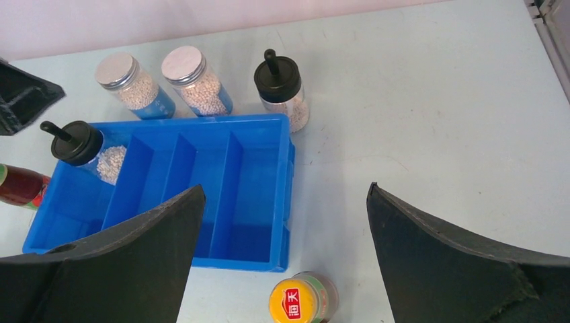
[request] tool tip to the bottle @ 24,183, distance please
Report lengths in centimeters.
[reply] around 44.1 cm
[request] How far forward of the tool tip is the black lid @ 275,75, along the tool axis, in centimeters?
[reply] around 24.5 cm
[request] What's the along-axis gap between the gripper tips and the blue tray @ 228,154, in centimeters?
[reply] around 18.5 cm
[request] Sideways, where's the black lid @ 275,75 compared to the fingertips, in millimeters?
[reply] left 13 mm
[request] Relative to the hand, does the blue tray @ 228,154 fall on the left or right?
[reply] left
